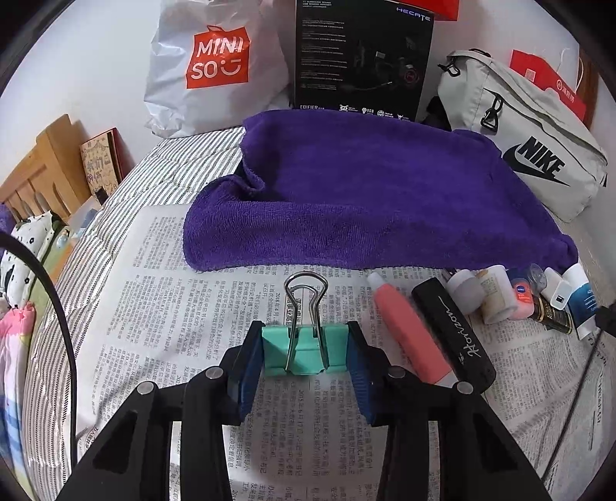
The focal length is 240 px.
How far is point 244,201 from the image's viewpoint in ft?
0.485

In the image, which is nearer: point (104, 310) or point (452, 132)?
point (104, 310)

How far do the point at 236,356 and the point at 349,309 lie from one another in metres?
0.074

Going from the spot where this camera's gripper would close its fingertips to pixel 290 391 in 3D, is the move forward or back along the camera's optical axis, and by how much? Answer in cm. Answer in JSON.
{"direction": "back", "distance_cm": 2.4}

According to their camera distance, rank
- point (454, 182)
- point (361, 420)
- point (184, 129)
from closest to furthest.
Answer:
point (361, 420) → point (454, 182) → point (184, 129)

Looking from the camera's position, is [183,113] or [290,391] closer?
[290,391]

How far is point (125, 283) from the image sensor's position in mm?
140

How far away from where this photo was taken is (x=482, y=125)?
0.229 metres

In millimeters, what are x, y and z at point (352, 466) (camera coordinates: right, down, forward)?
(22, 92, 79)

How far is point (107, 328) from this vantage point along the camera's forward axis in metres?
0.118

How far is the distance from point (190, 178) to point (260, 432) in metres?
0.244

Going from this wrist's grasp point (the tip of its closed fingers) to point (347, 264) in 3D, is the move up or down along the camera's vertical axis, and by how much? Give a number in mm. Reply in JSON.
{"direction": "up", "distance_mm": 37}

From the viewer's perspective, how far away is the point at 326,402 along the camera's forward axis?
102 millimetres

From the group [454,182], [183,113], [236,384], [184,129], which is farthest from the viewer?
[184,129]

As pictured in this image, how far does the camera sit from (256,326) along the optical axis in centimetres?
10.9

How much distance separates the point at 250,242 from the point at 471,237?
0.146 m

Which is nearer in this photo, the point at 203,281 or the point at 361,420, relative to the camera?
the point at 361,420

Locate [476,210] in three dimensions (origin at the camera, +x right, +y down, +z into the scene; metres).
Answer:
(0.177, -0.059, 0.191)

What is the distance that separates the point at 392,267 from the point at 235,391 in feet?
0.414

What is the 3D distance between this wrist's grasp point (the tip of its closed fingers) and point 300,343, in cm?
2.3

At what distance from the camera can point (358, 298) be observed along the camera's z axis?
0.460ft

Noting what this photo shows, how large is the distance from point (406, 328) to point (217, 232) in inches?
4.81

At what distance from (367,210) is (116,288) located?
0.186 metres

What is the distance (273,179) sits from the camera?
19.9 centimetres

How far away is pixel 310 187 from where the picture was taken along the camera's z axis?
0.647 feet

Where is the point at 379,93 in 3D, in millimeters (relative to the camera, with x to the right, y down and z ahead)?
(120, -282, 291)

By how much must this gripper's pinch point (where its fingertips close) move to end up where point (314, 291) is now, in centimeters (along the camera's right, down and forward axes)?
(0.6, -2.1, 1.0)
